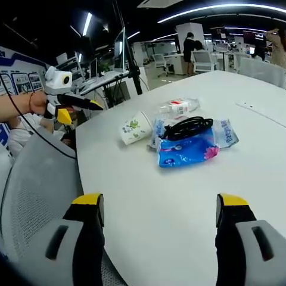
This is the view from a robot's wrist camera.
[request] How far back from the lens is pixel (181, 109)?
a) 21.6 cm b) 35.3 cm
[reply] b) 35.3 cm
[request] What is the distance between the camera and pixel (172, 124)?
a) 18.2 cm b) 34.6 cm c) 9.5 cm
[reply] b) 34.6 cm
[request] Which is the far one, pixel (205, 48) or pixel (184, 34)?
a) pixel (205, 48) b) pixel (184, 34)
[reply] b) pixel (184, 34)
